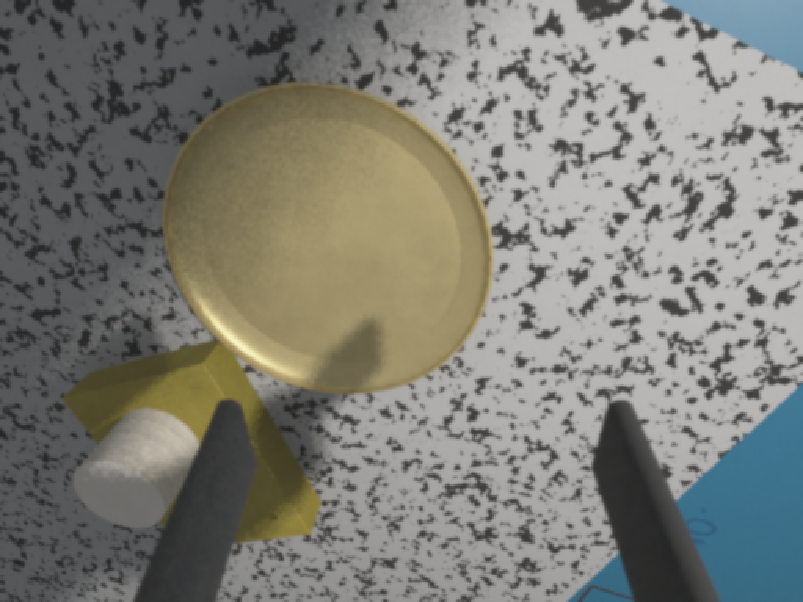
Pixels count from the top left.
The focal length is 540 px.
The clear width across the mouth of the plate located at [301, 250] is 13.6 cm.
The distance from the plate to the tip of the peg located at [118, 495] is 3.5 cm.
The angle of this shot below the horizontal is 60 deg.
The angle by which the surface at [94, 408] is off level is 0 deg.
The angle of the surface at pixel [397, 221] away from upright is 90 deg.
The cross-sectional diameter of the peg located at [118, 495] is 4.3 cm.
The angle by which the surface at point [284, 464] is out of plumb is 0 deg.
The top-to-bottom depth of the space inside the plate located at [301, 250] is 0.8 cm.
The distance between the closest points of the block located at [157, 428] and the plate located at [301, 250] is 0.6 cm.
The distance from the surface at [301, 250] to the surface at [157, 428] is 11.2 cm.
